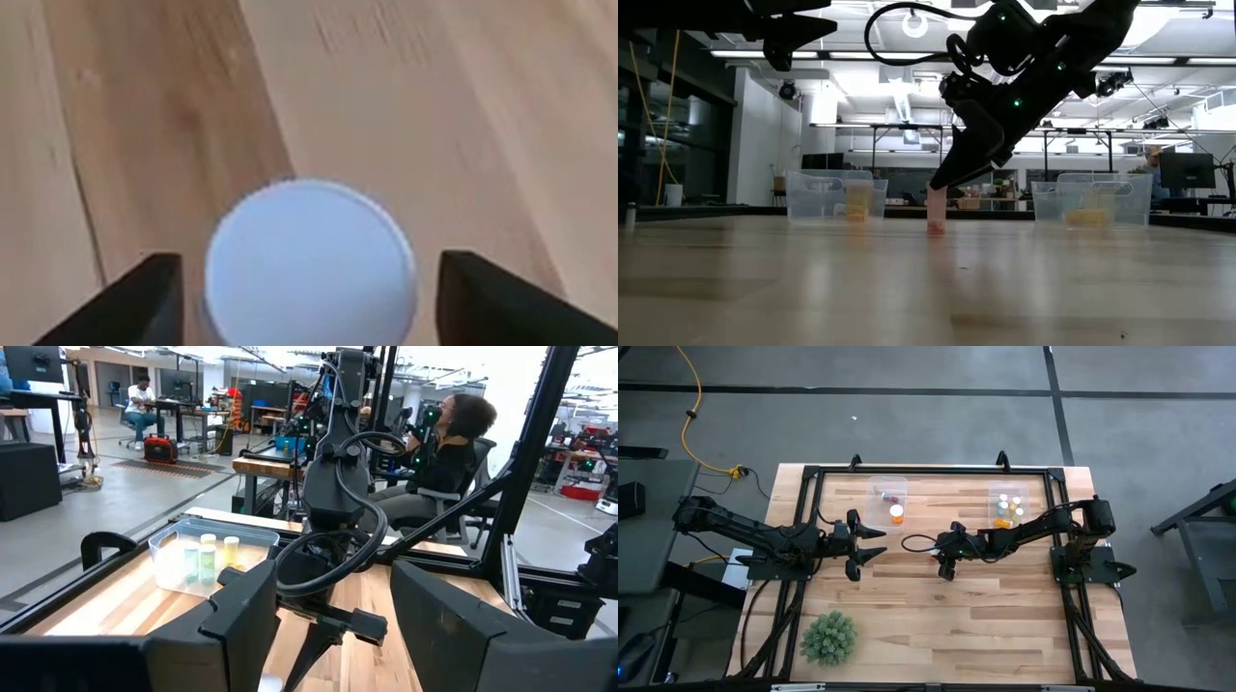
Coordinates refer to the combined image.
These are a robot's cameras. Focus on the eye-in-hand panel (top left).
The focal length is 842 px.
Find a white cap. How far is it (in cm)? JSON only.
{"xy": [307, 292], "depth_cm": 10.0}
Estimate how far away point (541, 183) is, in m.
0.171
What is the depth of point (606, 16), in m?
0.189
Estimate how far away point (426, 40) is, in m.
0.186
